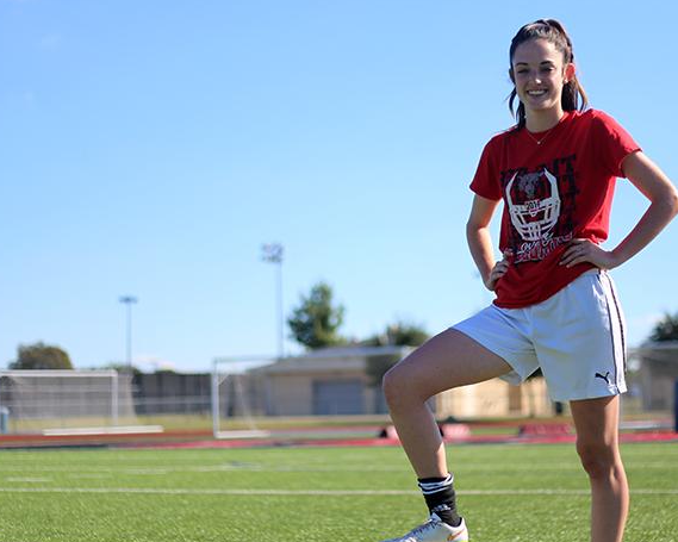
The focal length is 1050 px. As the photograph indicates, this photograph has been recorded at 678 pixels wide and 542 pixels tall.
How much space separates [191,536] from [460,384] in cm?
300

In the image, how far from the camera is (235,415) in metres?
37.7

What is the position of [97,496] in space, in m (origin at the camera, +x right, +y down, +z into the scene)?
(-2.13, 1.99, 9.22)

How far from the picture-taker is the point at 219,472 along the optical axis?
12988 millimetres

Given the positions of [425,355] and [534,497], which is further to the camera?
[534,497]

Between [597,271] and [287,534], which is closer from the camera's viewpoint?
[597,271]

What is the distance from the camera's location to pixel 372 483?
10976 millimetres

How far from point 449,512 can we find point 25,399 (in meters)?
37.8

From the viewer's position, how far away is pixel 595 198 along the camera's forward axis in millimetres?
3948

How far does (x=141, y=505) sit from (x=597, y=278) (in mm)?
5417

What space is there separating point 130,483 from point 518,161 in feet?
26.5

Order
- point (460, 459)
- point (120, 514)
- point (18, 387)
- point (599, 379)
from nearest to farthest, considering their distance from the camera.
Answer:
1. point (599, 379)
2. point (120, 514)
3. point (460, 459)
4. point (18, 387)

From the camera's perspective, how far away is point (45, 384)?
4022cm

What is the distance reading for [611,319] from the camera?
3.90m

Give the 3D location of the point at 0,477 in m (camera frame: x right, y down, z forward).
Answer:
(-3.88, 2.36, 11.98)

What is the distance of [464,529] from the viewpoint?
13.1 feet

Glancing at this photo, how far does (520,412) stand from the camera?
5347 cm

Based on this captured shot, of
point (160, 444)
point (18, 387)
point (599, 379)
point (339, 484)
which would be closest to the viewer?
point (599, 379)

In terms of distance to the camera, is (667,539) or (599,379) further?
(667,539)

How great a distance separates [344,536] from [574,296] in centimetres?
300

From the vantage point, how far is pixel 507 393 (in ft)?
179

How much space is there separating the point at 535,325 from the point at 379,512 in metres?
4.18

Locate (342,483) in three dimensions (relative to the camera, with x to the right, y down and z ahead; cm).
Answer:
(4, 224, 1103)
